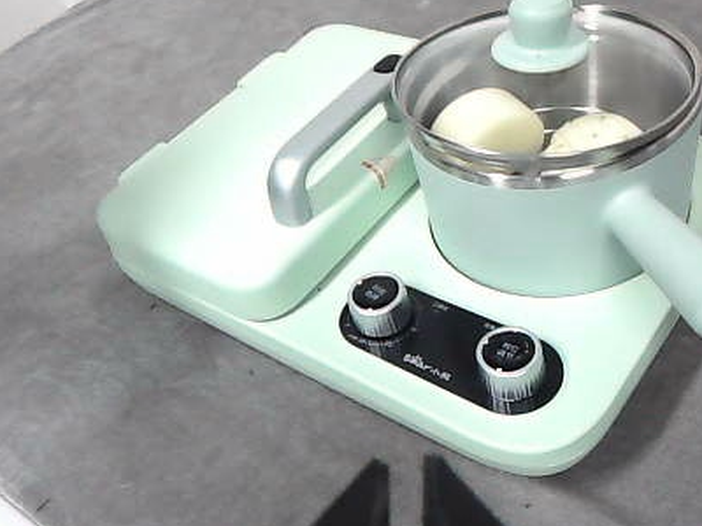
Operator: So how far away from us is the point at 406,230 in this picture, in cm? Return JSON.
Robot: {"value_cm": 49.0}
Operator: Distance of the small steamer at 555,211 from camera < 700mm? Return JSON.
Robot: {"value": true}
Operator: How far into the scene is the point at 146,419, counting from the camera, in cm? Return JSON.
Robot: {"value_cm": 50.7}
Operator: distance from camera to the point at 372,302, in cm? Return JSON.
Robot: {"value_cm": 42.8}
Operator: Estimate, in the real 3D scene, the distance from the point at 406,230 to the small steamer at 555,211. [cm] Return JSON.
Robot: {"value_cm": 12.9}
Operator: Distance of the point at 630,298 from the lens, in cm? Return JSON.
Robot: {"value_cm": 41.2}
